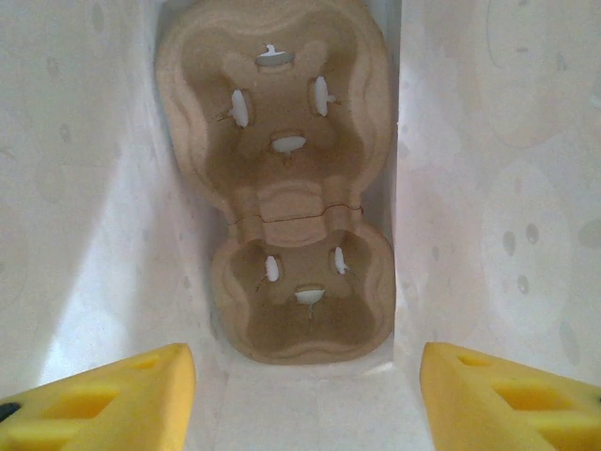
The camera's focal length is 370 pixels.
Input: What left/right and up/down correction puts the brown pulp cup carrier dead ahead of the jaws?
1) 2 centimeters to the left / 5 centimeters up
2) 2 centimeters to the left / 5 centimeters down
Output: 1
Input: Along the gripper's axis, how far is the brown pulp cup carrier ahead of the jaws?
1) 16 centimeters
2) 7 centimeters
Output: 1
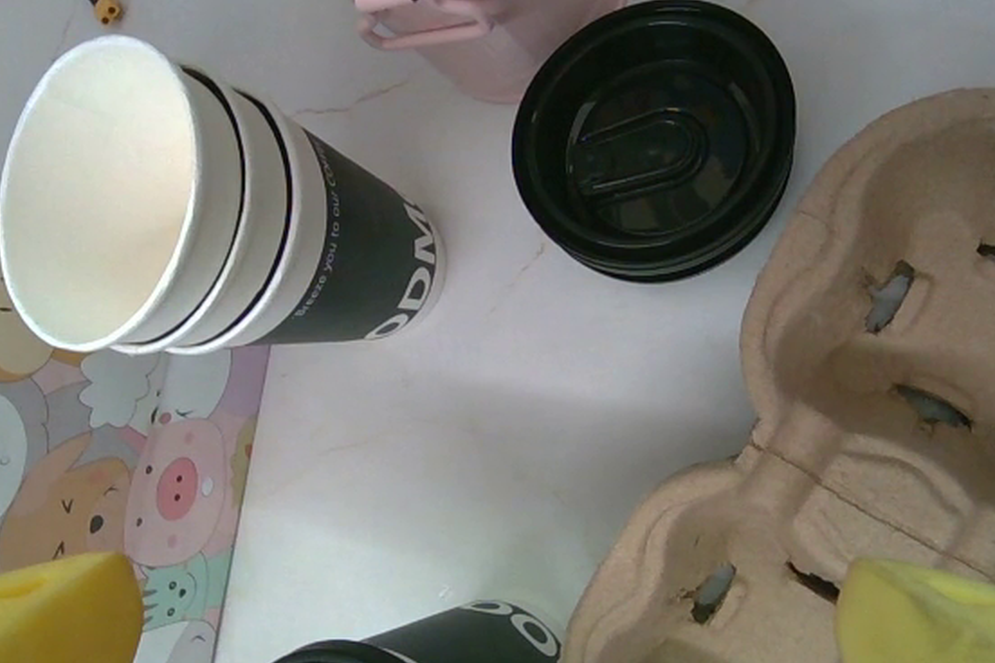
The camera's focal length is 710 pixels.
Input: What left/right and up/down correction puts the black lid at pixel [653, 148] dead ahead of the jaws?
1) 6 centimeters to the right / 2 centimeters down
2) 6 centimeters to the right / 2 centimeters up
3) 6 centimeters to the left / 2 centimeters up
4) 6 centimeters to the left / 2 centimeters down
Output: 2
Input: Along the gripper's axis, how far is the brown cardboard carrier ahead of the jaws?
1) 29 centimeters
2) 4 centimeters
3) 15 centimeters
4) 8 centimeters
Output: 4
